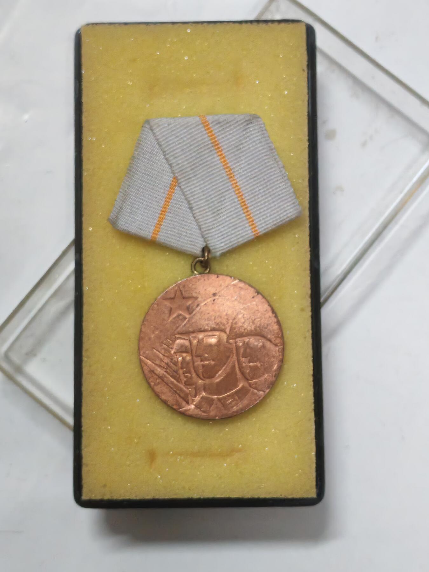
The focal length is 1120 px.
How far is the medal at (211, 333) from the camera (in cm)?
27.6
